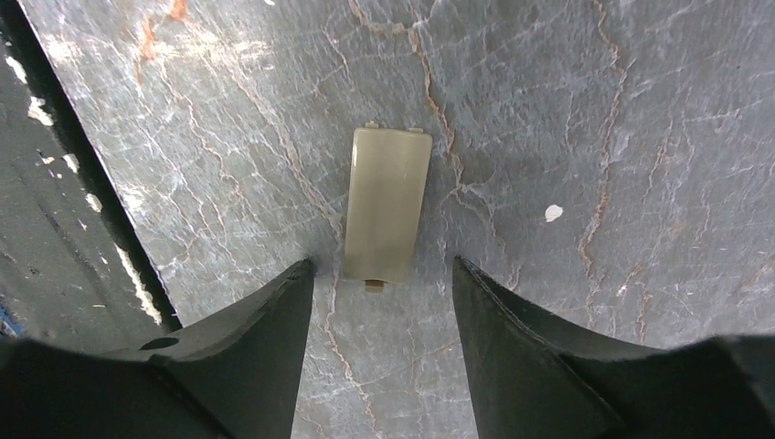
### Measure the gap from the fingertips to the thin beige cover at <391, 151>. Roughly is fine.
About 2 in

